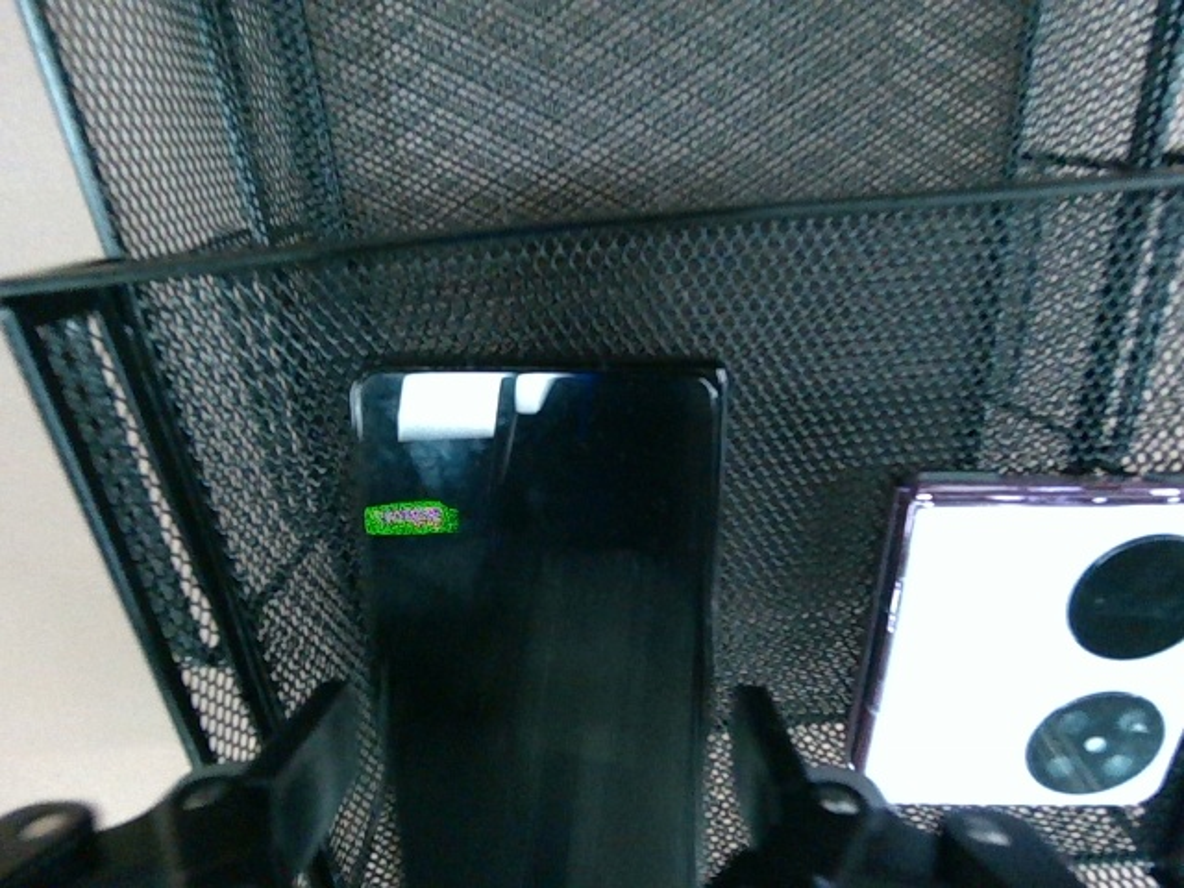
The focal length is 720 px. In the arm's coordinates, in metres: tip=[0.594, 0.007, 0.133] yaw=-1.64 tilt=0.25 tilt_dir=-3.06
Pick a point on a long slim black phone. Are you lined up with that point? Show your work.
Long slim black phone: at (535, 557)
Where the gripper would land: (549, 707)
Offset right in the picture ≈ -0.002 m
Offset up in the picture ≈ 0.041 m
Picture right, in the arm's axes = (cos(yaw), sin(yaw)) = (cos(-1.64), sin(-1.64)) = (-0.069, -0.998)
Picture up, in the arm's axes = (-sin(yaw), cos(yaw)) = (0.998, -0.069)
Move = offset right × picture right + offset up × picture up = -0.002 × (-0.069, -0.998) + 0.041 × (0.998, -0.069) = (0.041, -0.001) m
Goal = tip + move = (0.594, 0.007) + (0.041, -0.001) = (0.635, 0.006) m
Length of the move = √(0.041² + (-0.001)²) = 0.041 m
Lined up (within 0.02 m)? 0.041 ≥ 0.02, so no
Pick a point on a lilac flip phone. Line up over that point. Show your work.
Lilac flip phone: at (1038, 648)
Where the gripper would land: (549, 707)
Offset right in the picture ≈ 0.107 m
Offset up in the picture ≈ 0.016 m
Picture right, in the arm's axes = (cos(yaw), sin(yaw)) = (cos(-1.64), sin(-1.64)) = (-0.069, -0.998)
Picture up, in the arm's axes = (-sin(yaw), cos(yaw)) = (0.998, -0.069)
Move = offset right × picture right + offset up × picture up = 0.107 × (-0.069, -0.998) + 0.016 × (0.998, -0.069) = (0.009, -0.108) m
Goal = tip + move = (0.594, 0.007) + (0.009, -0.108) = (0.603, -0.101) m
Length of the move = √(0.009² + (-0.108)²) = 0.108 m
Already lined up (within 0.02 m)? 0.108 ≥ 0.02, so no
